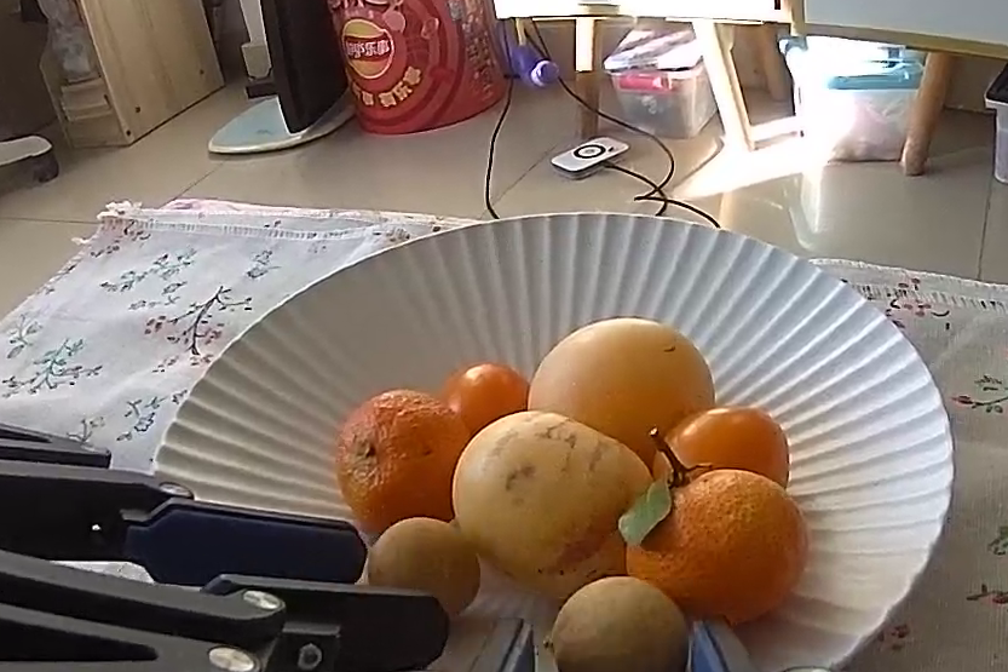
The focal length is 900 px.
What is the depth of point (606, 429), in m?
0.226
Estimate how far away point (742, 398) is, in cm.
26.4
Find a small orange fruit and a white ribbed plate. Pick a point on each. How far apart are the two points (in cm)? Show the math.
Small orange fruit: at (720, 436), depth: about 21.6 cm
White ribbed plate: at (794, 344), depth: about 26.5 cm
Offset across the image: about 3.9 cm
Depth offset = 26.5 - 21.6 = 4.9 cm
Total distance = sqrt(offset across the image^2 + depth offset^2) = sqrt(3.9^2 + 4.9^2) = 6.3 cm
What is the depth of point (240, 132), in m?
1.426
